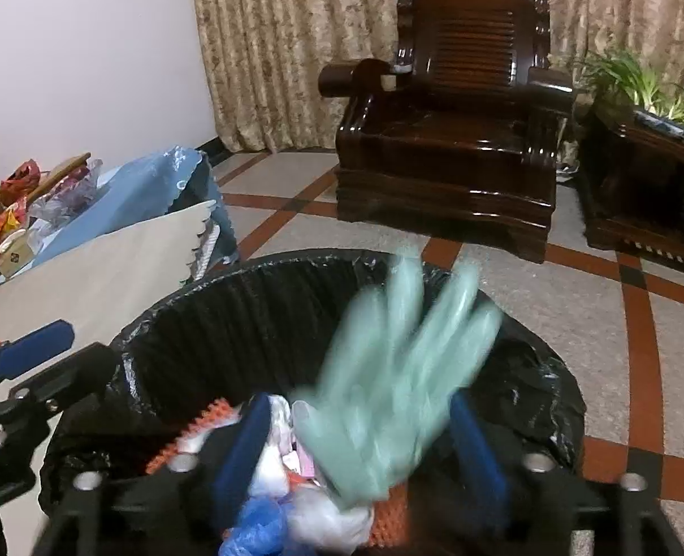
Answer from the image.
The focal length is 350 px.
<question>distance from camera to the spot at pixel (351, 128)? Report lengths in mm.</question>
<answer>About 1164 millimeters.</answer>
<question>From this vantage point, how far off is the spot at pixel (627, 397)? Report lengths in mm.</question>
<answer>About 590 millimeters.</answer>
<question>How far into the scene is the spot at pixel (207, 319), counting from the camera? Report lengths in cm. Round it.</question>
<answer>About 30 centimeters.</answer>
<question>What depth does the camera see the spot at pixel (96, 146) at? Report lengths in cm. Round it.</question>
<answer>About 161 centimeters.</answer>
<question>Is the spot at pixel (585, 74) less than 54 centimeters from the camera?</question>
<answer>No.</answer>
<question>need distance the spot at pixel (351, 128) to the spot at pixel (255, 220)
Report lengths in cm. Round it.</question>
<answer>About 62 centimeters.</answer>
